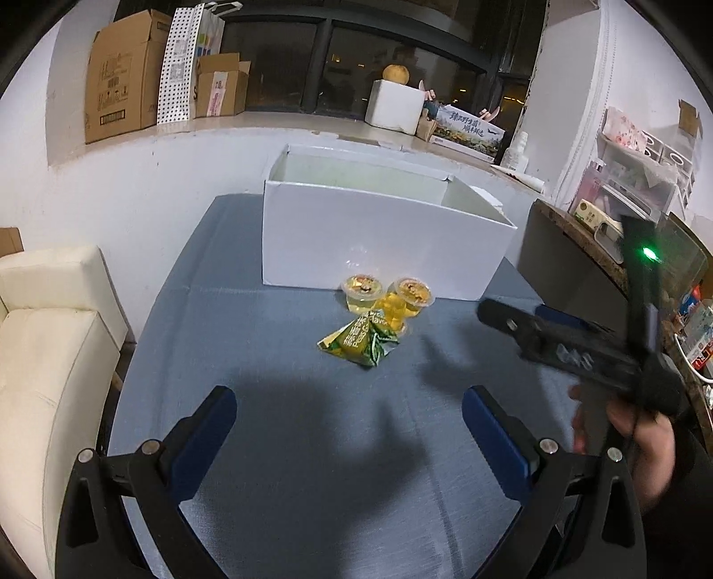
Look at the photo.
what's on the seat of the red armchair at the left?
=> The seat at the left is cream-colored, not red, and nothing is visible on it.
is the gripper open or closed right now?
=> The gripper is open.
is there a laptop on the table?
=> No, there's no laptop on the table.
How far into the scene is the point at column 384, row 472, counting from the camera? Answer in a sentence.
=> Along the camera's viewing axis, the point at column 384, row 472 is 174 millimeters out.
